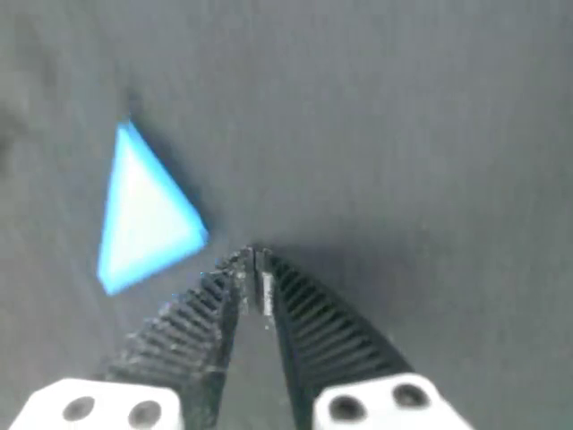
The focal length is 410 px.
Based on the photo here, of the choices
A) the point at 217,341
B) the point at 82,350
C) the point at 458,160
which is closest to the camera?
the point at 217,341

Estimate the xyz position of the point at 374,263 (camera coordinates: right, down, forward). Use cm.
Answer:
(2.9, 1.7, 12.7)

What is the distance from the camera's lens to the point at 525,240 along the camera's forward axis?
0.413 ft

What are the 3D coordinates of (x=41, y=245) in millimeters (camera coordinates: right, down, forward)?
(-70, 11, 120)

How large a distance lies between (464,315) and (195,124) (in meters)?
0.11

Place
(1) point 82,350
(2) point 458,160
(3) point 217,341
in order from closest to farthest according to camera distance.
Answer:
(3) point 217,341, (2) point 458,160, (1) point 82,350

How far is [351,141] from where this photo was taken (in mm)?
112

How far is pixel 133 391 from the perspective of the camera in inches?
2.98

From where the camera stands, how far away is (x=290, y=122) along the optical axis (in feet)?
0.36

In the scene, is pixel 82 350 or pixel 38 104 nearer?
pixel 38 104

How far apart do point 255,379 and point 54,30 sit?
12.1 cm

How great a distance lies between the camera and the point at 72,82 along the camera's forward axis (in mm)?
103

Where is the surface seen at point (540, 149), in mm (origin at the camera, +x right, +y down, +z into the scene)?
(73, -17, 115)

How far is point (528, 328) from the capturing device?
0.457 ft

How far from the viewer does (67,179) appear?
11.3 centimetres

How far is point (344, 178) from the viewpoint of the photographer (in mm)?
116

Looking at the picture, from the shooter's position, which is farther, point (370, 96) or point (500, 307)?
point (500, 307)

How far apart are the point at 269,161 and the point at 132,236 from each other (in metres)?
0.05

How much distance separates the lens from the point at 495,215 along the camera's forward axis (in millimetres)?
122

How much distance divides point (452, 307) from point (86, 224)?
11.7cm

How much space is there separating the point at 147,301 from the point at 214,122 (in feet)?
0.20

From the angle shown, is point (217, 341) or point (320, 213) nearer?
point (217, 341)
